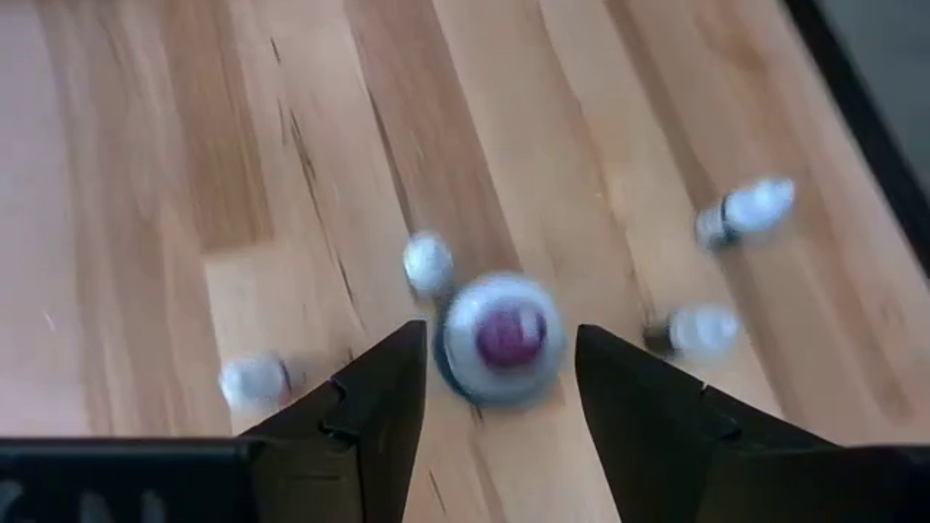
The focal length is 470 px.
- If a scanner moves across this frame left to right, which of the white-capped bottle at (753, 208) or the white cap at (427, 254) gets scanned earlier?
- The white cap.
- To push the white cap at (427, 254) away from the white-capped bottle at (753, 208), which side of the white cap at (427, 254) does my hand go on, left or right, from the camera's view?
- Right.
